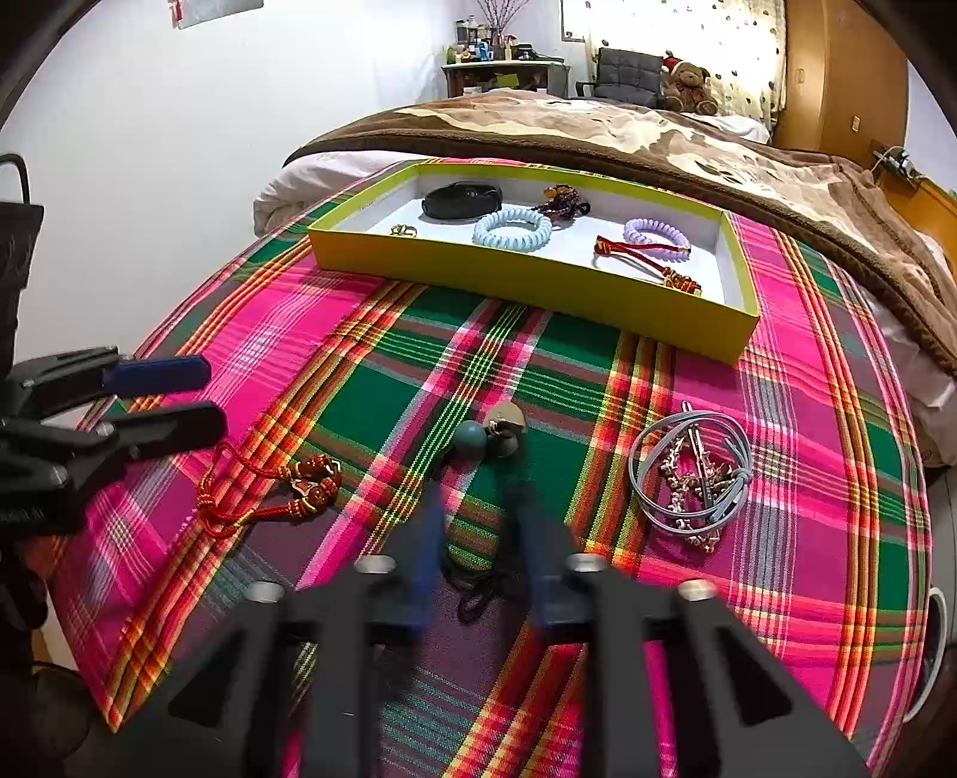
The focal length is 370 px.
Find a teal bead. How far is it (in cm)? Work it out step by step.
Location: (470, 438)
Edge pixels: (467, 457), (472, 420)
Size in pixels = sqrt((472 - 467)**2 + (457 - 420)**2) = 37 px
Actual size ~ 1.4 cm
Distance from the camera = focal length * actual size / size in pixels = 370 * 1.4 / 37 = 14.0 cm
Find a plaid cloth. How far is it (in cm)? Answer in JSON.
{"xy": [366, 371], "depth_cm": 17.1}
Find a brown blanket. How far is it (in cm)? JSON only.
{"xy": [666, 147], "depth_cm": 72.4}
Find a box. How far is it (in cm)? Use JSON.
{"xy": [563, 276], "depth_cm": 16.7}
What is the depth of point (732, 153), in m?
0.79
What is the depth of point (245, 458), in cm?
14.4
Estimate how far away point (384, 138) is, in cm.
56.1
